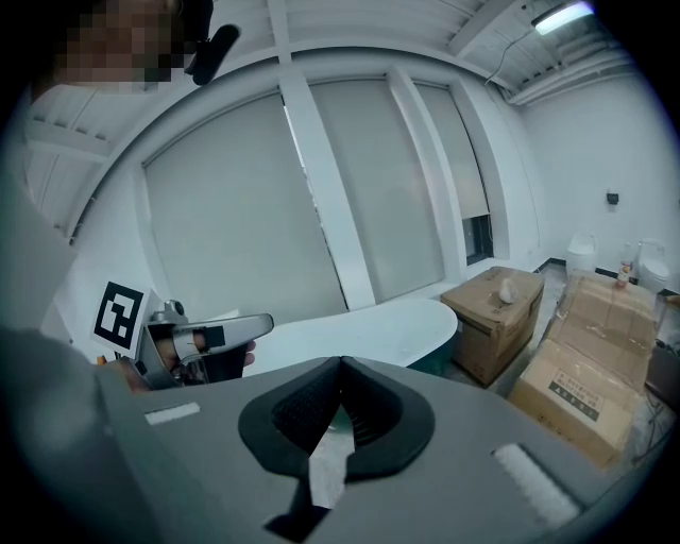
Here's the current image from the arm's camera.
Operator: Say the depth of pixel (454, 198). Tell me briefly.
Robot: Roughly 112.8 cm from the viewpoint.
Operator: Along the viewing direction, how far away is pixel (393, 218)? Tell me briefly.
Robot: The camera is 130.0 cm from pixel (393, 218).
Operator: Pixel (343, 259) and pixel (393, 218): distance? Tell me briefly.
Robot: About 59.9 cm.
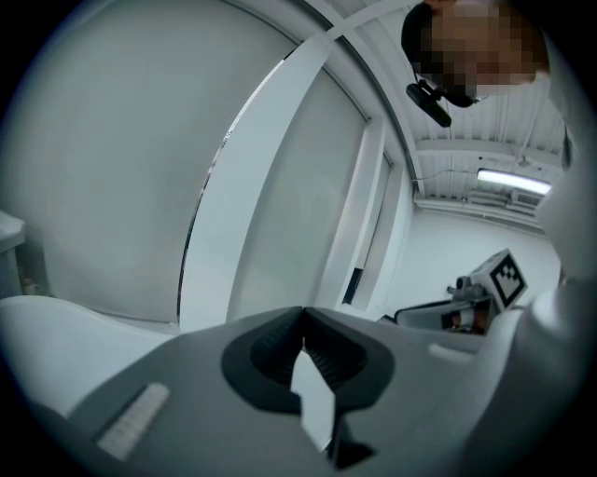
Operator: Say the depth of pixel (321, 245). Tell me briefly.
Robot: Roughly 114.6 cm from the viewpoint.
Operator: Along the viewing direction, how far away is pixel (219, 316)? Tell me briefly.
Robot: The camera is 54.2 cm from pixel (219, 316).
Operator: Pixel (385, 258) and pixel (354, 302): distance? Tell me briefly.
Robot: About 75.6 cm.
